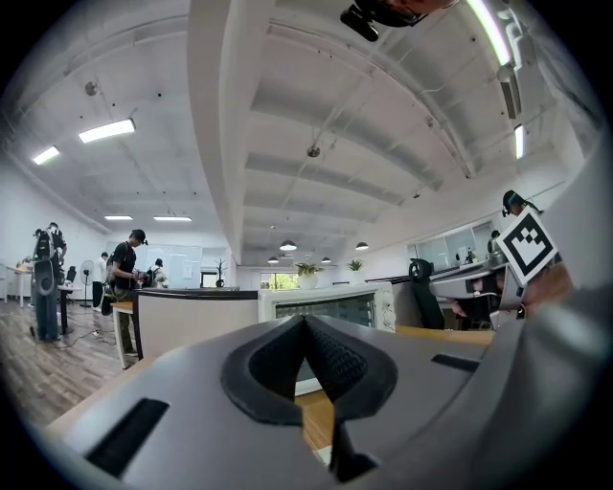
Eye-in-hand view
Question: I want to know how far the surface at x=171, y=256 is from the camera. Measure in m. Just the number.
Answer: 3.53

Question: how far is the surface at x=351, y=287 from the surface at x=371, y=126 in real life
Measure in m. Just the number.
Answer: 3.04

Question: Give me the depth of the surface at x=194, y=261. Measure in m. Just the number.
Answer: 3.81

Question: in the picture how much farther away the surface at x=260, y=158 is than the surface at x=371, y=126
Measure in m. Just the number.
Answer: 0.65

